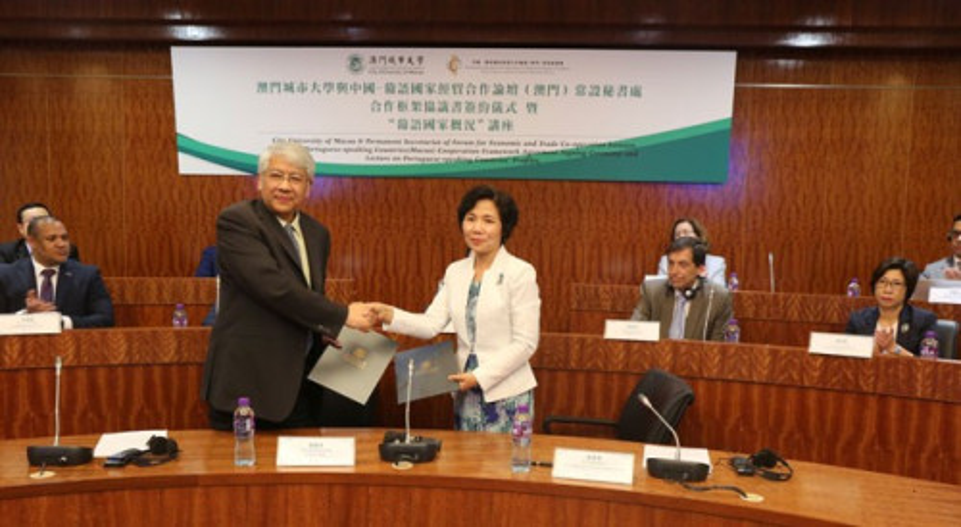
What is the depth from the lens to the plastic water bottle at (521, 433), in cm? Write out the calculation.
Edges: (522, 403), (520, 473)
True span across the line of sight ≈ 16.6 cm
Span in the image = √((522 - 520)² + (473 - 403)²) = 70 px
Focal length ≈ 690 px
Depth = focal length × true span / span in the image = 690 × 16.6 / 70 = 163.6 cm
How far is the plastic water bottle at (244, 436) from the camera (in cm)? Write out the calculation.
Edges: (243, 396), (244, 466)
True span across the line of sight ≈ 16.8 cm
Span in the image = √((244 - 243)² + (466 - 396)²) = 70 px
Depth = focal length × true span / span in the image = 690 × 16.8 / 70 = 165.6 cm
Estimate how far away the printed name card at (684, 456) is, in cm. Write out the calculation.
Edges: (642, 456), (711, 460)
True span across the line of sight ≈ 17.4 cm
Span in the image = √((711 - 642)² + (460 - 456)²) = 69 px
Depth = focal length × true span / span in the image = 690 × 17.4 / 69 = 174.0 cm
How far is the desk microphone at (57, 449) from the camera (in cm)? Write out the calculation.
Edges: (55, 357), (90, 461)
True span across the line of sight ≈ 25.0 cm
Span in the image = √((90 - 55)² + (461 - 357)²) = 110 px
Depth = focal length × true span / span in the image = 690 × 25.0 / 110 = 156.8 cm
